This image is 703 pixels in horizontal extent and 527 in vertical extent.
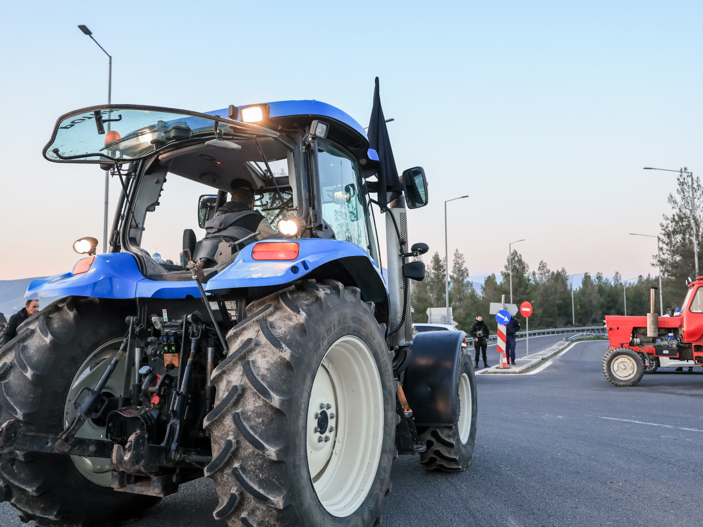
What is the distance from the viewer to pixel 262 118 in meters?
3.47

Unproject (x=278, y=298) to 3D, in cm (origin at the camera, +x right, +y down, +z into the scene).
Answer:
(-37, 18, 300)

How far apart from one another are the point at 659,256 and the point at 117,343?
53555 mm

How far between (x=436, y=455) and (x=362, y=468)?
1.72 meters

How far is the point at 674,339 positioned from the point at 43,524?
53.6 ft

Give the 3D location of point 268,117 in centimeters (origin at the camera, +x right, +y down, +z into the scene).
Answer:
(-50, -88, 359)

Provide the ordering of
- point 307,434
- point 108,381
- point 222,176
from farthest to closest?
point 222,176
point 108,381
point 307,434

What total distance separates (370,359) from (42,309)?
2012mm

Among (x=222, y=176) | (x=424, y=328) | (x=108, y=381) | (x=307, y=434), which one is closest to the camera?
(x=307, y=434)

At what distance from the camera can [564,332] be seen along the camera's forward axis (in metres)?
75.1

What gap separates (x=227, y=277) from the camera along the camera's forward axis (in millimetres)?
2902

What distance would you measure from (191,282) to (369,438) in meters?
1.44

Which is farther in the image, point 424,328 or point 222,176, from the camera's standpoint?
point 424,328

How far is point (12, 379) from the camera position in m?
3.31

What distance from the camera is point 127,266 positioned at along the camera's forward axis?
3735 mm

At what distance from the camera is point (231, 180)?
4542 mm

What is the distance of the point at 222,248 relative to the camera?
374cm

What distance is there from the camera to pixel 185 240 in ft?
13.0

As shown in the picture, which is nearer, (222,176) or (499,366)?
(222,176)

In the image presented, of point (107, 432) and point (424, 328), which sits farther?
point (424, 328)

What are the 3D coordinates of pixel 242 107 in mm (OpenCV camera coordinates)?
(-633, -909, 3483)

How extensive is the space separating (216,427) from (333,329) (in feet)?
2.56

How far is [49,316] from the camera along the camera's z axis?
11.6 ft
